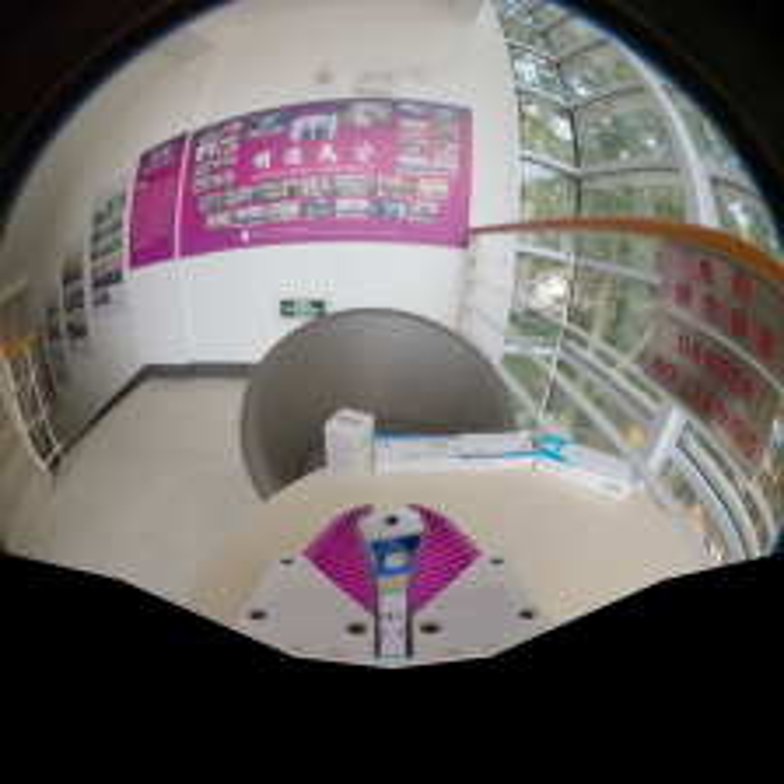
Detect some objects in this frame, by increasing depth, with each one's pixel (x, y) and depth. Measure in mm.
white medicine box: [351, 432]; 332 mm
white medicine box: [565, 460]; 369 mm
white medicine box: [393, 453]; 389 mm
white medicine box: [502, 449]; 400 mm
gray chair: [411, 372]; 1011 mm
purple wall poster: [355, 169]; 1657 mm
green exit sign: [288, 309]; 2134 mm

